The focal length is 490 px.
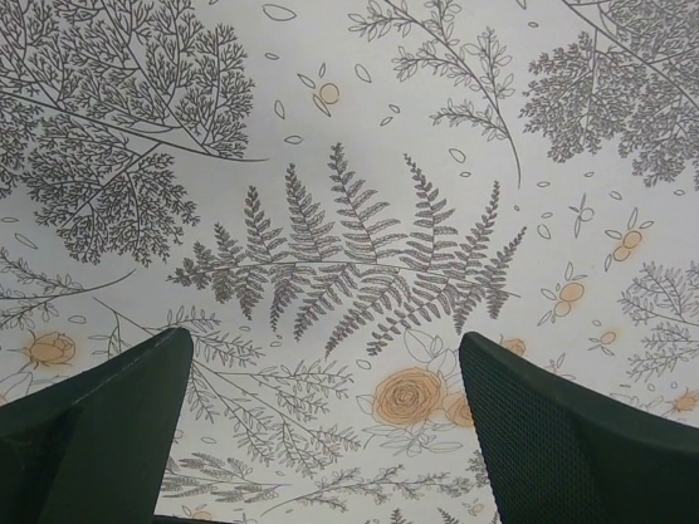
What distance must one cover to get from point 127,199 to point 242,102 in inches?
2.27

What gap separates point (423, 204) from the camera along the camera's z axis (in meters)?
0.212

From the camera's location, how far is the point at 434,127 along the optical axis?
0.651 ft

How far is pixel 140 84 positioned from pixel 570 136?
0.560 ft

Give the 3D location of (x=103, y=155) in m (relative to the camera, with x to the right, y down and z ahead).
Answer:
(-0.091, -0.039, 0.178)

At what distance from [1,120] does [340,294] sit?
145mm

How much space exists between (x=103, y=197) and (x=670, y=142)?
23.9cm

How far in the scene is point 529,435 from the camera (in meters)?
0.097

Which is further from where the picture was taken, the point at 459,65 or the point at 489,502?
the point at 489,502

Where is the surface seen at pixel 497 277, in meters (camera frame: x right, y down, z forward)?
(0.070, 0.007, 0.237)

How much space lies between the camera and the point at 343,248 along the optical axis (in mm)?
214

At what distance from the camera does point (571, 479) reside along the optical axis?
81 mm

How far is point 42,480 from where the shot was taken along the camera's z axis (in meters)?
0.070

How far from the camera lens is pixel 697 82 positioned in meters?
0.212

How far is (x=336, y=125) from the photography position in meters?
0.190

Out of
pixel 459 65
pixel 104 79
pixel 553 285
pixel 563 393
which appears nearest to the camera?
pixel 563 393

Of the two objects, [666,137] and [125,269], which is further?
[666,137]

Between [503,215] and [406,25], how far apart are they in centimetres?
9.0

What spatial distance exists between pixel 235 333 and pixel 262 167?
78 mm

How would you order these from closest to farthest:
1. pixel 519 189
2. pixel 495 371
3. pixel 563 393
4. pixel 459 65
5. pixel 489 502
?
pixel 563 393 → pixel 495 371 → pixel 459 65 → pixel 519 189 → pixel 489 502

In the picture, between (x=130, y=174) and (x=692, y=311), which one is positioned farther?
(x=692, y=311)

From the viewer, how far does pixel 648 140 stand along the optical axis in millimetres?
220

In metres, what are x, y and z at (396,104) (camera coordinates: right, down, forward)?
(0.018, -0.060, 0.192)
